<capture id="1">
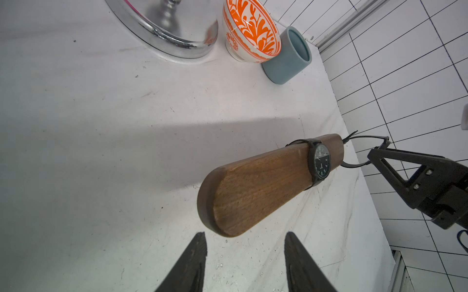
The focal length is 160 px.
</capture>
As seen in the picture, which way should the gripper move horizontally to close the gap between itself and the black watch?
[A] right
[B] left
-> A
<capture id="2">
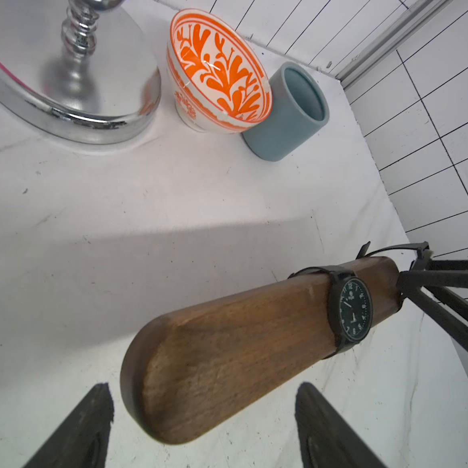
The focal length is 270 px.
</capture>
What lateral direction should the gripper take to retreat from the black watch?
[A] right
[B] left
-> B
